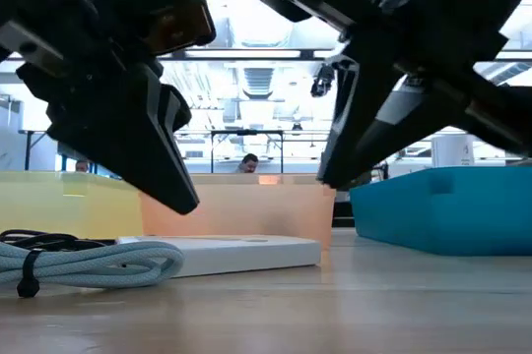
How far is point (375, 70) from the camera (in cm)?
14.7
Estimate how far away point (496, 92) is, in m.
0.158
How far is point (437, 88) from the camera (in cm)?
16.1
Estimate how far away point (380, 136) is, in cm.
16.7
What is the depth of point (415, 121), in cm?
15.6
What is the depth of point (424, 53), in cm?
15.7
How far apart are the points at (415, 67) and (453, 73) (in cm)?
1.8
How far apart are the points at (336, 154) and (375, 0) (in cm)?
9.1
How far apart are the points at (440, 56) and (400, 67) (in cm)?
8.0
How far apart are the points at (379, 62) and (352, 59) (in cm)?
1.4
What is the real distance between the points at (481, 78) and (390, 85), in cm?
5.9
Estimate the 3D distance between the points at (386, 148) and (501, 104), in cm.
6.2
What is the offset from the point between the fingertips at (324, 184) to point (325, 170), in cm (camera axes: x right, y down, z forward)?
-0.2, -0.8, -1.2
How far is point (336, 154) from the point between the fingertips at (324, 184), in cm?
2.5
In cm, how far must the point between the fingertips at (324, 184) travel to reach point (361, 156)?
3.0
